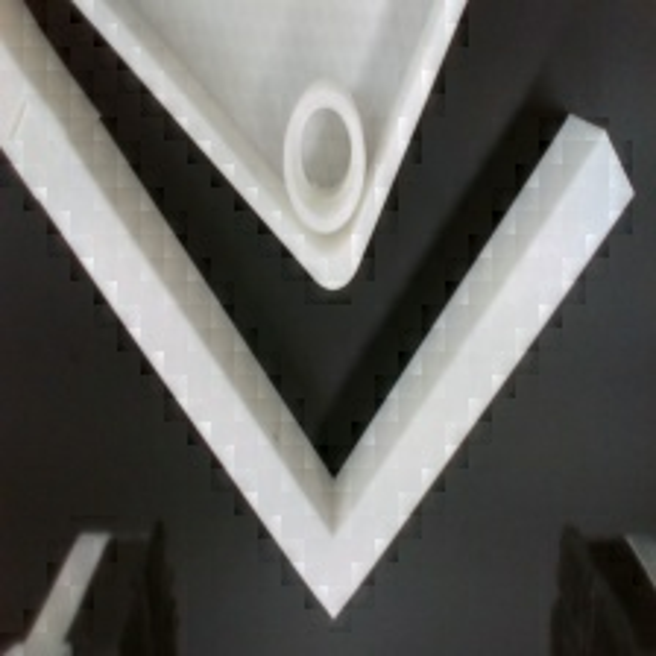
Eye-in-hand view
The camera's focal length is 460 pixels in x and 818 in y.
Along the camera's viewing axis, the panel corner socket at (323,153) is 21 centimetres out.
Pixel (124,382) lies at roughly 24 centimetres from the camera.
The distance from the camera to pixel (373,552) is 22 centimetres.
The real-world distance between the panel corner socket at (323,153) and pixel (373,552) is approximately 11 centimetres.
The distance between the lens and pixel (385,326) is 23 centimetres.
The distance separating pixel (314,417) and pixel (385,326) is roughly 5 centimetres.
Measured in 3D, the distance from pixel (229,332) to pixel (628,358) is 20 centimetres.
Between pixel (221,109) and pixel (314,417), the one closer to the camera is pixel (221,109).
